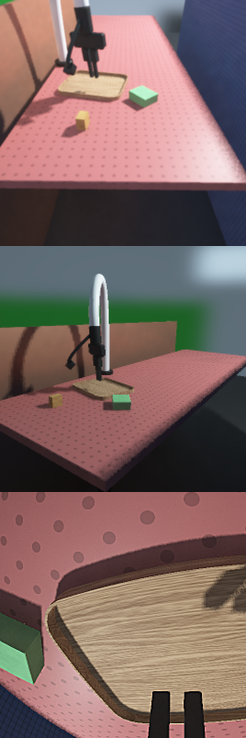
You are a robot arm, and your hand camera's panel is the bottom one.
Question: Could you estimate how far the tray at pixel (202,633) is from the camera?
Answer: Approximately 144 millimetres.

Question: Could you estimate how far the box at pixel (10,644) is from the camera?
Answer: Approximately 180 millimetres.

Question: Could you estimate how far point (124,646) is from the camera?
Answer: Approximately 177 millimetres.

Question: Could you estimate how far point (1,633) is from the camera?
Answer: Approximately 186 millimetres.

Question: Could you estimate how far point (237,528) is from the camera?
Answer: Approximately 95 millimetres.

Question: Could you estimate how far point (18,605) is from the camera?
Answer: Approximately 189 millimetres.

